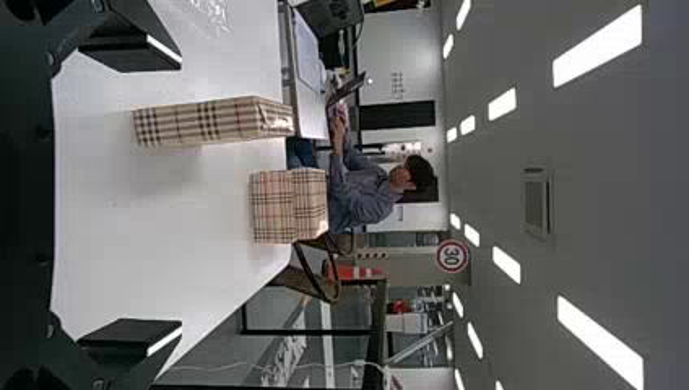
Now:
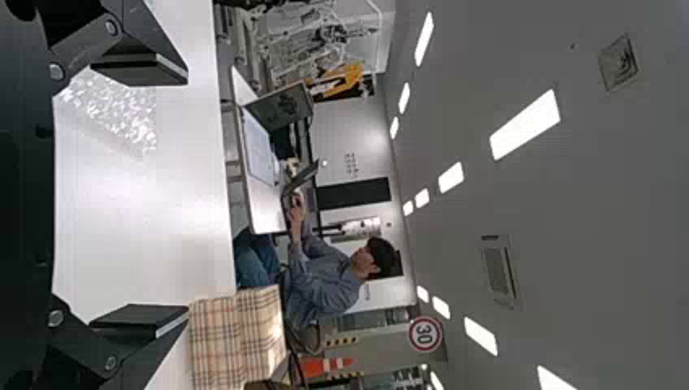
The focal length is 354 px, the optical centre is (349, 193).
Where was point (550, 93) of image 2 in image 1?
[637, 9]
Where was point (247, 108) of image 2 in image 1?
[299, 9]
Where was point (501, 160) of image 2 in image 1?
[561, 87]
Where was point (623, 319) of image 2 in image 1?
[657, 261]
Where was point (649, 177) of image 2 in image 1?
out of view
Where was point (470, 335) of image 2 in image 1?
[496, 263]
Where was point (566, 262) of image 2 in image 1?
[610, 201]
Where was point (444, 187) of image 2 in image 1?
[493, 115]
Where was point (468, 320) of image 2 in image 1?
[497, 249]
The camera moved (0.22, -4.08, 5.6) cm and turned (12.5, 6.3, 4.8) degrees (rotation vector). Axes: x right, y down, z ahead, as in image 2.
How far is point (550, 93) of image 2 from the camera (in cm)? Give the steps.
Match in image 1: (637, 9)
Lens distortion: small
Corrected for the turn = (637, 9) rotated by (-12.5, -6.3, -4.8) degrees = (547, 90)
Parallax in x = 547 - 550 = -3 px, too small to triangulate
Depth by eye ~ 271.5 cm
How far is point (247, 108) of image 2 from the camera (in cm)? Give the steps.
Match in image 1: (299, 9)
Lens distortion: small
Corrected for the turn = (299, 9) rotated by (-12.5, -6.3, -4.8) degrees = (253, 101)
Parallax in y = 101 - 108 = -7 px, too small to triangulate
Depth by eye ~ 125.3 cm
